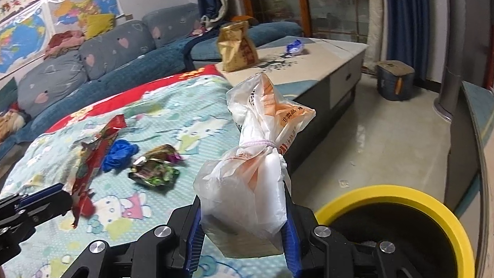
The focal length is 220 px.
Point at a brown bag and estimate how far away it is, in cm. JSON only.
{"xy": [236, 48], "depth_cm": 104.1}
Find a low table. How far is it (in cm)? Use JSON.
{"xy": [311, 60], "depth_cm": 106.7}
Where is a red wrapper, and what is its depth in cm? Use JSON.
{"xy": [96, 157], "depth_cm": 15.1}
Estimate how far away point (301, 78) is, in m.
0.90
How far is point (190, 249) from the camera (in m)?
0.07
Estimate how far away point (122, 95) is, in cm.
72.2
